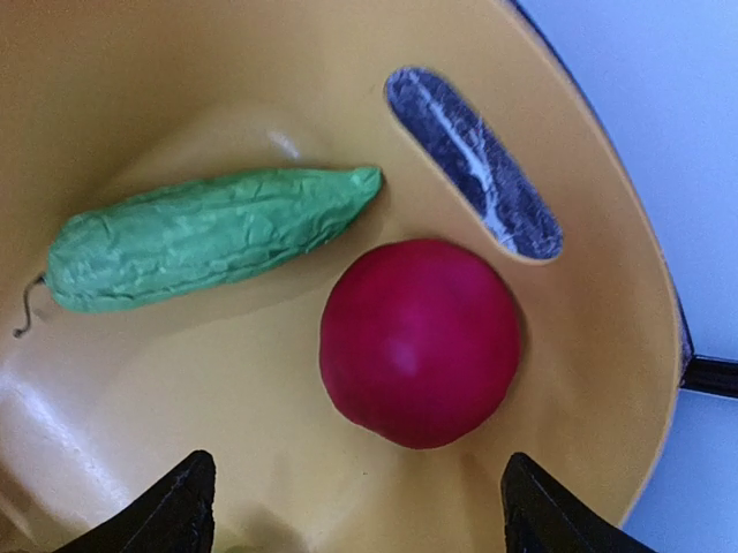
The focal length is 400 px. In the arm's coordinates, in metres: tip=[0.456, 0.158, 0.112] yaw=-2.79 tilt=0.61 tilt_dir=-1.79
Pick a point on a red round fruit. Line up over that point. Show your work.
Red round fruit: pixel (421, 333)
Spot straight below the gripper: (295, 402)
Gap right in the picture ≈ 0.030 m
Gap up in the picture ≈ 0.036 m
Picture right, in the arm's axes = (cos(yaw), sin(yaw)) = (cos(-2.79), sin(-2.79)) = (-0.939, -0.344)
Picture up, in the arm's axes = (-sin(yaw), cos(yaw)) = (0.344, -0.939)
Move = gap right × picture right + gap up × picture up = 0.030 × (-0.939, -0.344) + 0.036 × (0.344, -0.939) = (-0.016, -0.044) m
New position = tip + move = (0.456, 0.158) + (-0.016, -0.044) = (0.440, 0.114) m
Distance to move = √((-0.016)² + (-0.044)²) = 0.047 m
Lined up already (within 0.02 m)? 0.047 ≥ 0.02, so no
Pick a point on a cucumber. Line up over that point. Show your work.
Cucumber: pixel (175, 241)
Spot straight below the gripper: (295, 402)
Gap right in the picture ≈ -0.048 m
Gap up in the picture ≈ 0.066 m
Picture right, in the arm's axes = (cos(yaw), sin(yaw)) = (cos(-2.79), sin(-2.79)) = (-0.939, -0.344)
Picture up, in the arm's axes = (-sin(yaw), cos(yaw)) = (0.344, -0.939)
Move = gap right × picture right + gap up × picture up = -0.048 × (-0.939, -0.344) + 0.066 × (0.344, -0.939) = (0.068, -0.045) m
New position = tip + move = (0.456, 0.158) + (0.068, -0.045) = (0.524, 0.113) m
Distance to move = √(0.068² + (-0.045)²) = 0.082 m
Lined up already (within 0.02 m)? 0.082 ≥ 0.02, so no
